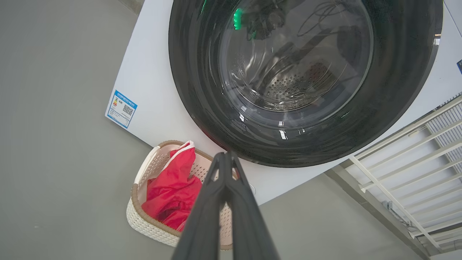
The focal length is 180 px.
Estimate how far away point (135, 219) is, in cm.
32.7
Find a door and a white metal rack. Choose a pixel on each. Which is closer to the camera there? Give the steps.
Door: pixel (194, 72), depth ≈ 34.3 cm
White metal rack: pixel (426, 144), depth ≈ 102.5 cm
Compare the depths: 34.3 < 102.5
Closer to the camera: door
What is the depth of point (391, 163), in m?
1.159
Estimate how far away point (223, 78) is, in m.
0.382
